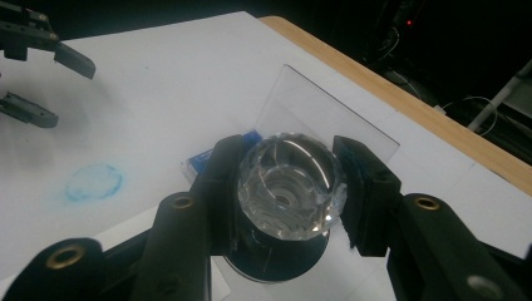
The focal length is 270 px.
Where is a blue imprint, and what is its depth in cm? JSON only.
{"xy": [94, 183], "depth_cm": 26.0}
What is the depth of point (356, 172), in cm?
8.4
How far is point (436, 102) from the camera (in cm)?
165.0
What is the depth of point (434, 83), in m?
1.68
